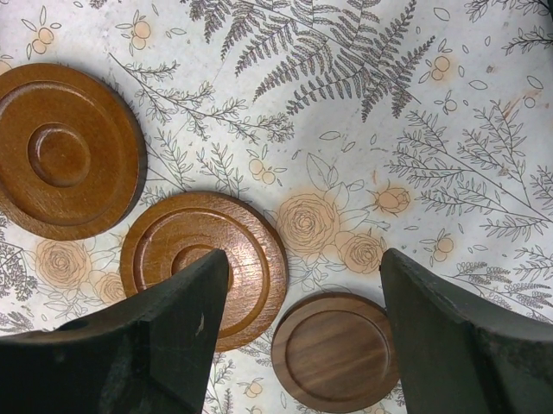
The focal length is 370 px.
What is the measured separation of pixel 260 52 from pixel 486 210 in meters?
0.167

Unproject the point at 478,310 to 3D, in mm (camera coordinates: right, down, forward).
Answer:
(46, 23, 80)

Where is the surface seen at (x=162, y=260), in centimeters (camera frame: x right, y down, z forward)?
(-7.3, 3.5, 24.8)

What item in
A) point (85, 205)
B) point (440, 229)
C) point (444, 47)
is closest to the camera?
point (444, 47)

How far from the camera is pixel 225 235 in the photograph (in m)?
0.239

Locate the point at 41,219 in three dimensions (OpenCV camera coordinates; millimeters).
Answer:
(-152, 8, 254)

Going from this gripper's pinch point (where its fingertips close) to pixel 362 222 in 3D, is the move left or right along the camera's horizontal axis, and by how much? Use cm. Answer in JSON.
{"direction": "right", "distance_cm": 4.4}

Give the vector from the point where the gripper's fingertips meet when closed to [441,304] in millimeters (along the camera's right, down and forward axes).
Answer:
(28, 3, -64)

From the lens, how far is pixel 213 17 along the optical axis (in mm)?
222

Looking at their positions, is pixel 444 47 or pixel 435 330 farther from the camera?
pixel 444 47

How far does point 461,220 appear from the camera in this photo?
0.735ft

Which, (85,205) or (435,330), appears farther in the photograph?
(85,205)

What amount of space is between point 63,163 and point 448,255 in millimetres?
253

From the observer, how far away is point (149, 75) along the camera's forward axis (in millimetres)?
235

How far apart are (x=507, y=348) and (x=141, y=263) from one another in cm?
23.4

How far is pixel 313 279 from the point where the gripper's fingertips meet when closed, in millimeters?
102

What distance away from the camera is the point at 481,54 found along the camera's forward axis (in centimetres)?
20.4

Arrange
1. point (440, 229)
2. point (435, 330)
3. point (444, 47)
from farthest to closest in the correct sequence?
point (440, 229), point (444, 47), point (435, 330)

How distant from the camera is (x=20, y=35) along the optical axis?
241 millimetres

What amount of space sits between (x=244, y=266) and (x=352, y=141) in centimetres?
10.3

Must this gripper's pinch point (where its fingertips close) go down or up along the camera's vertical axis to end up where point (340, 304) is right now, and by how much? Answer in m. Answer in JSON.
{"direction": "down", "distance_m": 0.043}

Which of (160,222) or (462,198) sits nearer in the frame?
(462,198)

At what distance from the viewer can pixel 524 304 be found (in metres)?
0.228

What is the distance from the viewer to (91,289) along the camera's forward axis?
270 millimetres

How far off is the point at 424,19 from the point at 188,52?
0.139 m

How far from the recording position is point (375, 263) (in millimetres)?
238

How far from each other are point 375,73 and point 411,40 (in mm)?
27
